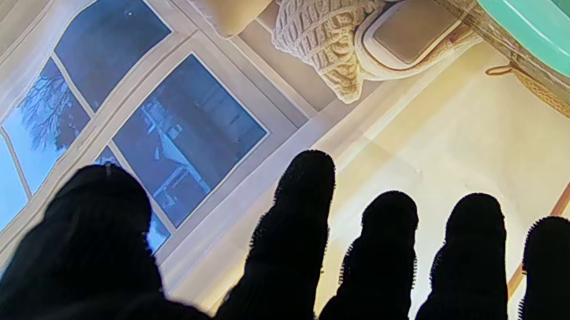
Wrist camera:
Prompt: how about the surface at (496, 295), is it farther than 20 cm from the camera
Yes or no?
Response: no

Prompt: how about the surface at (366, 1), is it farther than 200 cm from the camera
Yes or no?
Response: no

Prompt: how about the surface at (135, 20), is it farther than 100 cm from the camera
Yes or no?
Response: no

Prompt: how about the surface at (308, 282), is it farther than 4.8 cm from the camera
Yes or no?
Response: yes

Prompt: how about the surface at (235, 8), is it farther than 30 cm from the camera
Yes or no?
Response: yes

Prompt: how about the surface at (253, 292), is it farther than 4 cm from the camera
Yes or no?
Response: yes

